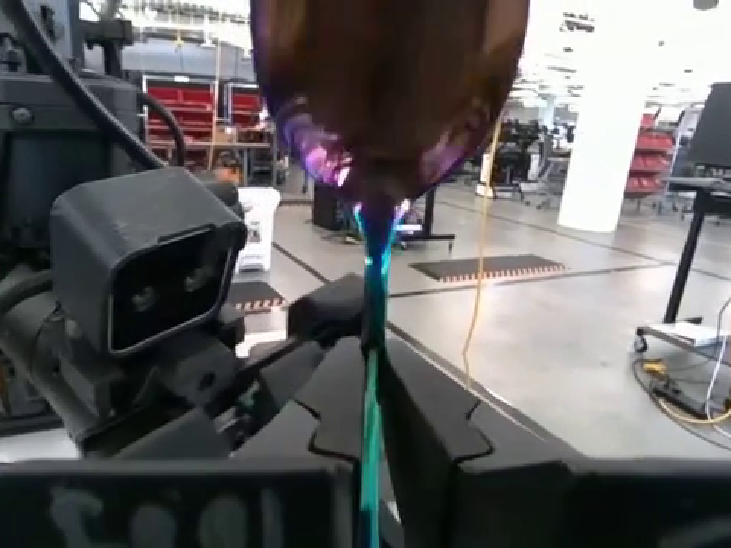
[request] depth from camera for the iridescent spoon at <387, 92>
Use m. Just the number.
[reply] 0.098
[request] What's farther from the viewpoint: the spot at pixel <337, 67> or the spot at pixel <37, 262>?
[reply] spot at pixel <37, 262>
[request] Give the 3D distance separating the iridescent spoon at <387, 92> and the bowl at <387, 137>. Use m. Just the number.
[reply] 0.009
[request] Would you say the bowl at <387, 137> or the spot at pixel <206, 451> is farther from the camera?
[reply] spot at pixel <206, 451>
